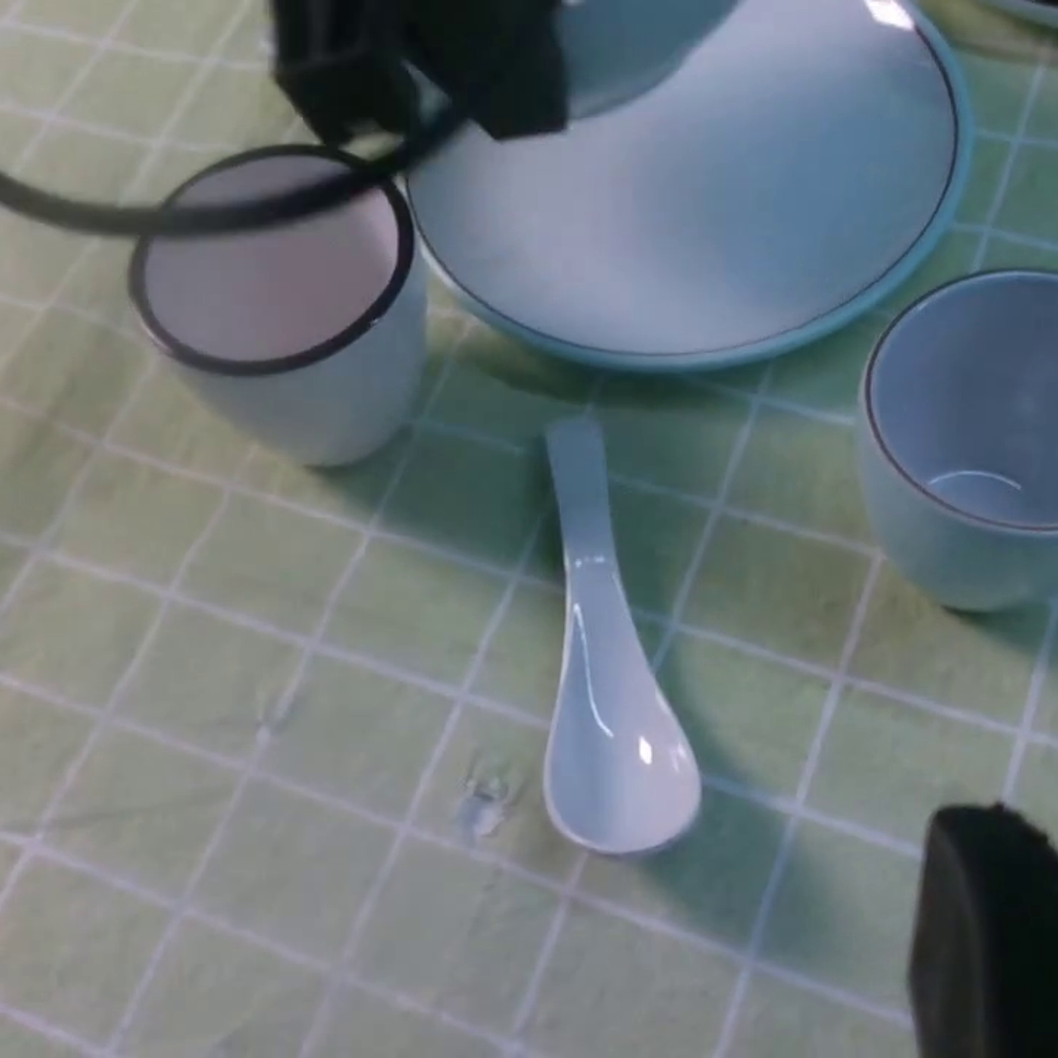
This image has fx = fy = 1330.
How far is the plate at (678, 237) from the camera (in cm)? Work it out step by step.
True size ≈ 17.3 cm
Edges: (476, 314), (961, 81)
Size in the image = √((961 − 476)² + (314 − 81)²) = 538 px
Depth = focal length × true size / size in the image = 1330 × 17.3 / 538 = 42.8 cm
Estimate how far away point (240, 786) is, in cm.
37.0
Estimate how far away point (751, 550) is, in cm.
38.4
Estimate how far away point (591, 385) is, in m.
0.41
